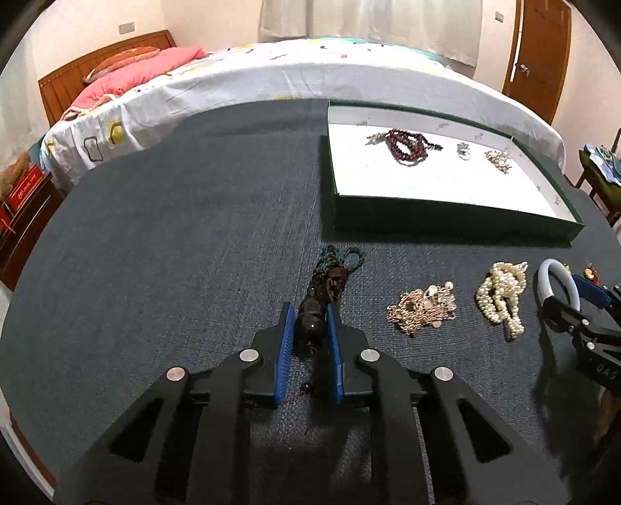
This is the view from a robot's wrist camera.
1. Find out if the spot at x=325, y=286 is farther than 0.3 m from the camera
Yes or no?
No
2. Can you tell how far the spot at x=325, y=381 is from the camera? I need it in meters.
0.115 m
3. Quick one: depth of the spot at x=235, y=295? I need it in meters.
0.148 m
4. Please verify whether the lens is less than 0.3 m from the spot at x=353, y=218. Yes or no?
Yes
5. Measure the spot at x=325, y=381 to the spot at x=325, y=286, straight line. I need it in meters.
0.054 m
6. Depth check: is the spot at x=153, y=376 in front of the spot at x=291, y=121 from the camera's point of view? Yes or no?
Yes
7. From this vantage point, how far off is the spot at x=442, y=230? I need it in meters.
0.170 m
